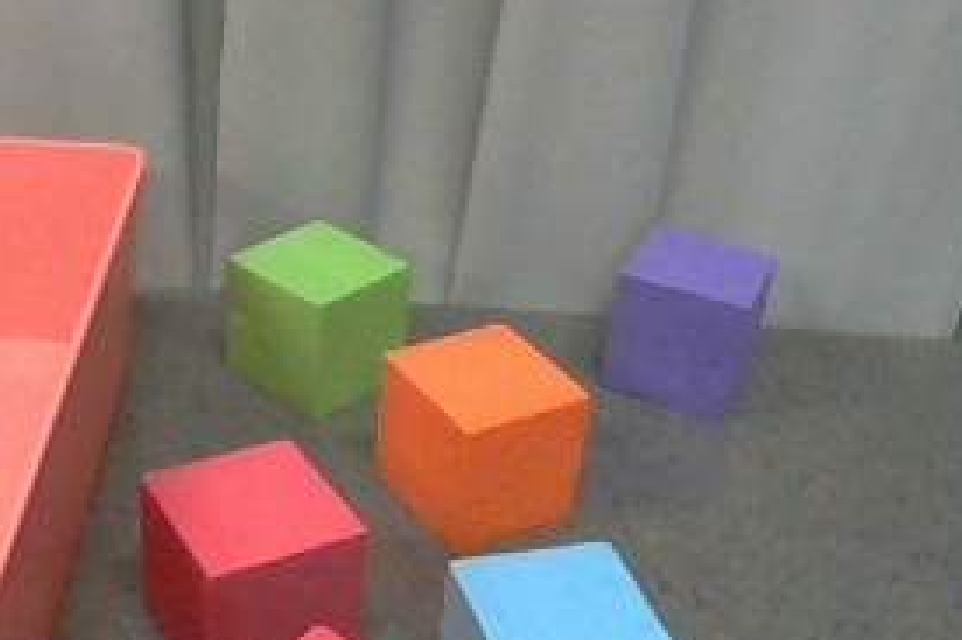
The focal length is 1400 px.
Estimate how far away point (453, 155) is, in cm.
70.5
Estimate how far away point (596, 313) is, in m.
0.730
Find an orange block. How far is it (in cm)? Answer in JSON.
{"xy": [484, 428], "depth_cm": 53.2}
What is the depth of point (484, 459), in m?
0.541
